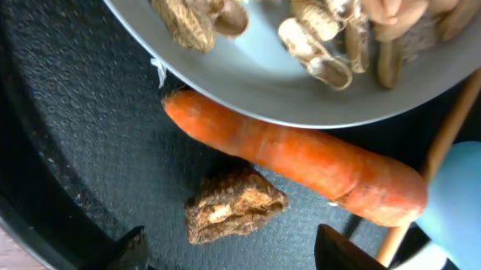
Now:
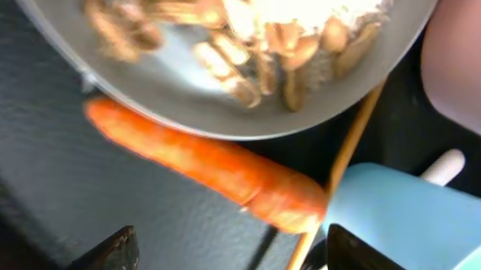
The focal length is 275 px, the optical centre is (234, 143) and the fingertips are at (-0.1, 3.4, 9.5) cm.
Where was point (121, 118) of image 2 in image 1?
[203, 115]
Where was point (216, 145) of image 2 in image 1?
[305, 137]
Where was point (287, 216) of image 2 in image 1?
[386, 211]
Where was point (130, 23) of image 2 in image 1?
[207, 5]
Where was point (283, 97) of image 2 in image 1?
[376, 74]
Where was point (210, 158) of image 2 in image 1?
[300, 152]
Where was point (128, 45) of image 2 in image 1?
[202, 31]
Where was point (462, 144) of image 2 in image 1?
out of view
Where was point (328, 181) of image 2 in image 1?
[425, 166]
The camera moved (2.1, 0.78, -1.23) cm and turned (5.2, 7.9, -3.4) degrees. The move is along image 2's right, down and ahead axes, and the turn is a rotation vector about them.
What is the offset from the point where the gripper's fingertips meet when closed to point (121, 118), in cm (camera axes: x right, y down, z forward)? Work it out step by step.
Same point in image 1: (203, 115)
Lens distortion: small
With the camera's turn undone = (203, 115) rotated by (-5.2, -7.9, 3.4) degrees = (165, 137)
Parallax in x = 165 - 121 = 44 px
Pixels from centre = 165 - 234 = -69 px
Depth = (focal length * move right - pixels from centre * move ahead) / parallax = (275 * 2.1 - (-69) * (-1.23)) / 44 = (577.5 - 84.87) / 44 = 492.63 / 44 = 11.2 cm
Right of the camera = (x - centre x) * depth / focal length = (121 - 234) * 11.2 / 275 = -4.6 cm
Down from the camera = (y - centre y) * depth / focal length = (118 - 143) * 11.2 / 275 = -1.0 cm
Offset = (right, down, depth) - fingertips = (-4.6, -1.0, 11.2) - (-0.1, 3.4, 9.5) = (-4.5, -4.4, 1.7) cm
Is that point where the fingertips would close? no
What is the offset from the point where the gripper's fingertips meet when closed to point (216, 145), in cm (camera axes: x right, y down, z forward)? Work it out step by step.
Same point in image 1: (305, 137)
Lens distortion: small
With the camera's turn undone = (305, 137) rotated by (-5.2, -7.9, 3.4) degrees = (265, 165)
Parallax in x = 265 - 216 = 49 px
Pixels from centre = 265 - 234 = 31 px
Depth = (focal length * move right - pixels from centre * move ahead) / parallax = (275 * 2.1 - 31 * (-1.23)) / 49 = (577.5 - (-38.13)) / 49 = 615.63 / 49 = 12.6 cm
Right of the camera = (x - centre x) * depth / focal length = (216 - 234) * 12.6 / 275 = -0.8 cm
Down from the camera = (y - centre y) * depth / focal length = (145 - 143) * 12.6 / 275 = 0.1 cm
Offset = (right, down, depth) - fingertips = (-0.8, 0.1, 12.6) - (-0.1, 3.4, 9.5) = (-0.7, -3.3, 3.1) cm
Is that point where the fingertips would close? no
